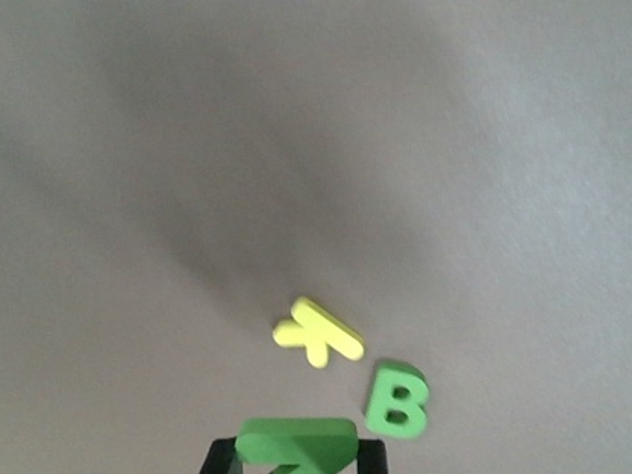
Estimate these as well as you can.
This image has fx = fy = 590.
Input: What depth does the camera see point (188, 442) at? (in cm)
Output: 27.2cm
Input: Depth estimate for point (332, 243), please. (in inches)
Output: 9.4in
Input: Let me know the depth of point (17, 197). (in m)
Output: 0.254m
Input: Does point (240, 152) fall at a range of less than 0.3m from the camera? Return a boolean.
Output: true
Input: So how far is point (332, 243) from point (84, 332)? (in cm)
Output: 12.2cm
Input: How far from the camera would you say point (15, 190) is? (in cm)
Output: 25.3cm
